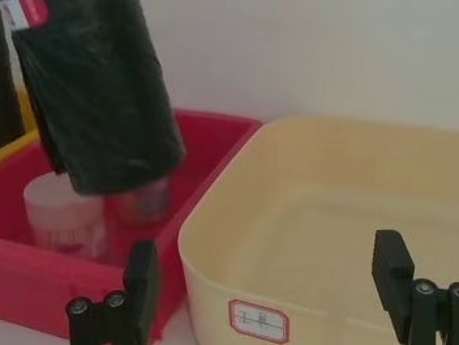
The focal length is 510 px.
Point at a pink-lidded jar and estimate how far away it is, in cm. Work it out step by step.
Pixel: (65, 218)
Endpoints: (28, 219), (103, 214)
Size in pixels = sqrt((103 - 28)^2 + (219 - 214)^2) = 75 px
Physical size ≈ 4.7 cm
Depth = focal length * physical size / size in pixels = 510 * 4.7 / 75 = 32.0 cm
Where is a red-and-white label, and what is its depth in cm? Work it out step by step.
Pixel: (253, 320)
Endpoints: (229, 314), (289, 329)
Size in pixels = sqrt((289 - 229)^2 + (329 - 314)^2) = 62 px
Physical size ≈ 3.1 cm
Depth = focal length * physical size / size in pixels = 510 * 3.1 / 62 = 25.5 cm
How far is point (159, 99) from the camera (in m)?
0.193
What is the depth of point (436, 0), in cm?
40.5
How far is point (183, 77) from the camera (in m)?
0.505
